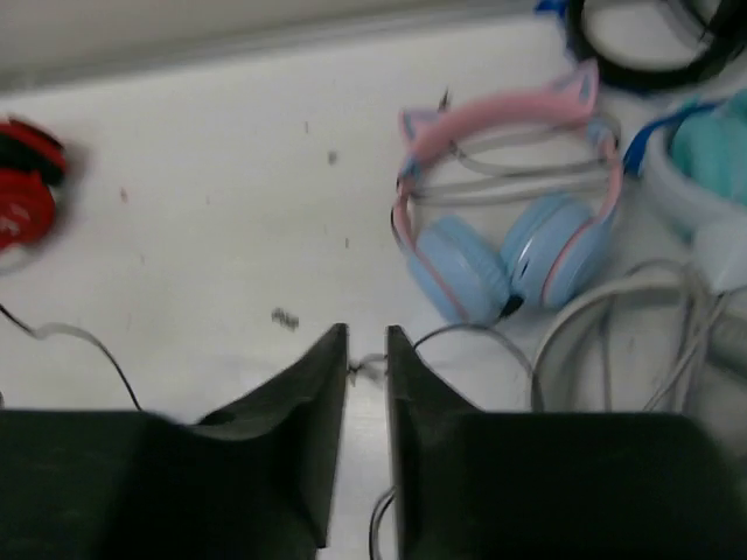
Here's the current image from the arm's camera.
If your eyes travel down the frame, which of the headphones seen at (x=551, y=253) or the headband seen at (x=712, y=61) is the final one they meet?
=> the headphones
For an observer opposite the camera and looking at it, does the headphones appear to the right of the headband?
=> yes
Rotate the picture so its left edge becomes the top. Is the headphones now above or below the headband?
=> above
